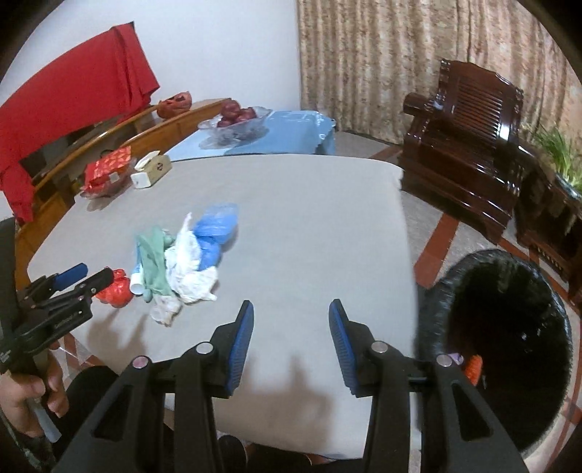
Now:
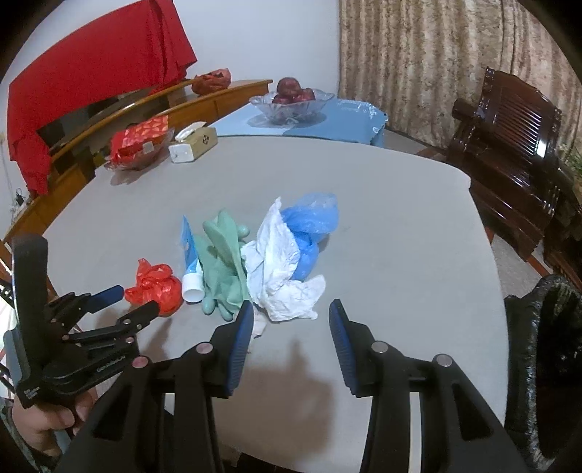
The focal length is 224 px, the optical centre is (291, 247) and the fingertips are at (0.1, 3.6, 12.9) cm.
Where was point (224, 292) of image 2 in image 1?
[153, 283]
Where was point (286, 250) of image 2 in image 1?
[190, 250]
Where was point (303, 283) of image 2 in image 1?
[199, 273]
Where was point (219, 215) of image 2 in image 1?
[153, 229]
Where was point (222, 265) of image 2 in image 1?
[153, 265]
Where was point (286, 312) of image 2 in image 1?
[191, 295]
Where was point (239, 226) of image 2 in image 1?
[166, 236]
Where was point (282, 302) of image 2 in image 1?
[186, 287]
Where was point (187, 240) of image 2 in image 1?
[137, 250]
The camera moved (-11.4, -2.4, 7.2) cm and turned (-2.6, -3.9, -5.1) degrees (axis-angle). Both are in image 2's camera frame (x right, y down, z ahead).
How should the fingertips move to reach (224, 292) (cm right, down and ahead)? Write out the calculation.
Same point in image 1: (153, 283)
Lens distortion: too large to triangulate
Estimated depth ≈ 22.0 cm
Right of the camera ≈ -6.9 cm
Down from the camera ≈ 4.6 cm
From the fingertips = (right, down, depth) - fingertips = (-6.9, 4.6, 22.0) - (0.1, 3.6, 12.9) = (-7.0, 1.0, 9.1) cm
Is that point where the fingertips would close? no
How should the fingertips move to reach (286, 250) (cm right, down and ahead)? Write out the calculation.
Same point in image 1: (190, 250)
Lens distortion: too large to triangulate
Estimated depth ≈ 22.9 cm
Right of the camera = (x - centre x) × depth / focal length = (286 - 291) × 22.9 / 224 = -0.5 cm
Down from the camera = (y - centre y) × depth / focal length = (250 - 247) × 22.9 / 224 = 0.3 cm
From the fingertips = (right, down, depth) - fingertips = (-0.5, 0.3, 22.9) - (0.1, 3.6, 12.9) = (-0.6, -3.3, 10.0) cm
Is that point where the fingertips would close? no
